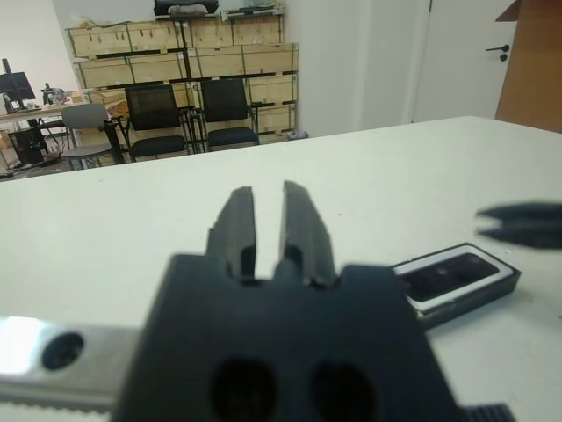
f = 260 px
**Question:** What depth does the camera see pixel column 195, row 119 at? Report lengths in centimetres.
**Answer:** 245 centimetres

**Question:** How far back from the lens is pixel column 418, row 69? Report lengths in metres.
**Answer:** 2.27 metres

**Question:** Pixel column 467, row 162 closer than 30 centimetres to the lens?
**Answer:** no

